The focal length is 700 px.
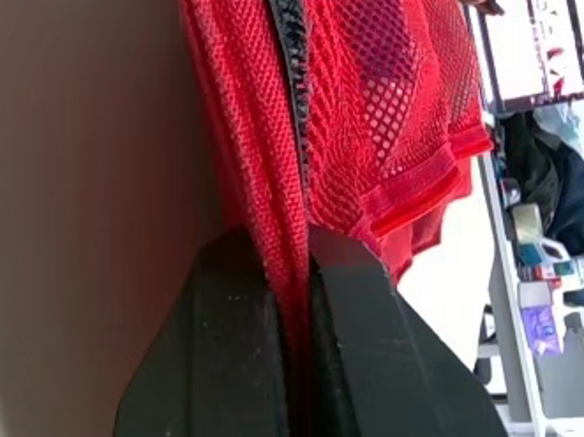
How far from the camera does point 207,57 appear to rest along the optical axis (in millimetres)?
72

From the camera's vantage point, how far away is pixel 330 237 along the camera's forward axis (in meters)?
0.077

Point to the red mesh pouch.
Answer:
(366,55)

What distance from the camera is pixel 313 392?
73 millimetres

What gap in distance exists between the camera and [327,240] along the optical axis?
0.076m

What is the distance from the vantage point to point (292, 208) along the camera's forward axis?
74 millimetres

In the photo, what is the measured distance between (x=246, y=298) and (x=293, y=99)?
22 mm

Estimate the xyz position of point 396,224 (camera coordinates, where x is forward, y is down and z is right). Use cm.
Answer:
(14.4, 0.1, 2.1)

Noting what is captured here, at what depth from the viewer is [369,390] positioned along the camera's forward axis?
0.063 metres

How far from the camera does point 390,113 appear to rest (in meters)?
0.145

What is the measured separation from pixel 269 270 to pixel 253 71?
0.83 inches

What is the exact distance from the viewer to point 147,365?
0.065 metres

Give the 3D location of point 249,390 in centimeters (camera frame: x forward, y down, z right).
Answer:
(6.2, 1.5, -0.4)
